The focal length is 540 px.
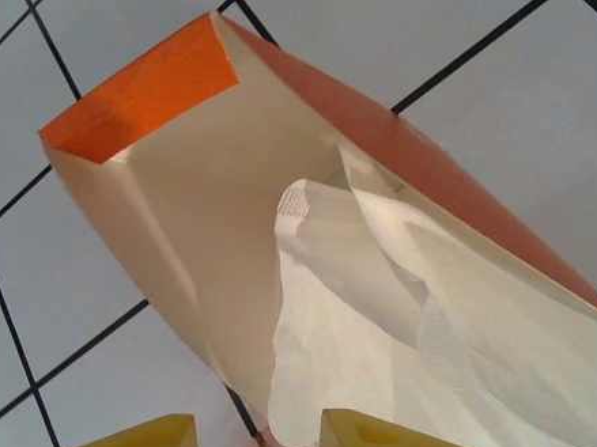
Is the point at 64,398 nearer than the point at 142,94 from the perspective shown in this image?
No

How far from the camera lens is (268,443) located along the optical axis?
0.217m

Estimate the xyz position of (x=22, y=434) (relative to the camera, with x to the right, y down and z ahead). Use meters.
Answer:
(-0.143, 0.109, 0.260)

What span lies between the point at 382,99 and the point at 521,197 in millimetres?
67

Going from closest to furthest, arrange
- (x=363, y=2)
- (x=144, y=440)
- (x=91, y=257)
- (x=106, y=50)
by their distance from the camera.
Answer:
(x=144, y=440) → (x=363, y=2) → (x=91, y=257) → (x=106, y=50)

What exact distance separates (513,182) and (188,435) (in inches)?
6.42

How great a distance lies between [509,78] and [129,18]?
0.193 m

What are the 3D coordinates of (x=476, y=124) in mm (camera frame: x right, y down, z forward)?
(67, -38, 213)

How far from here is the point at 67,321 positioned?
0.263 metres

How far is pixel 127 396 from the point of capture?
24.3cm

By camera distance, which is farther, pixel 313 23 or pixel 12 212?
pixel 12 212

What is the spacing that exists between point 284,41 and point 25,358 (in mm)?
208

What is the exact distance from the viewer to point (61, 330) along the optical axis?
0.263 metres

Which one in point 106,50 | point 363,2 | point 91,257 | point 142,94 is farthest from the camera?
point 106,50

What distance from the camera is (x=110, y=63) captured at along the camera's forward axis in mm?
284

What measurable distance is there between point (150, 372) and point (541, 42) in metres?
0.212

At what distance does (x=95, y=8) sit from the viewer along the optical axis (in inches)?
11.58

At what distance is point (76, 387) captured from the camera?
0.832 feet

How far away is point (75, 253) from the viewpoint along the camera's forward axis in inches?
10.59

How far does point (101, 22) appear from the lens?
29.1cm

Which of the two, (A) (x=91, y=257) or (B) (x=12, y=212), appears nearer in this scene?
(A) (x=91, y=257)

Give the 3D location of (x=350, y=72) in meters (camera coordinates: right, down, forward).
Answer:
(0.022, -0.064, 0.235)

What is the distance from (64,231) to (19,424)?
103mm
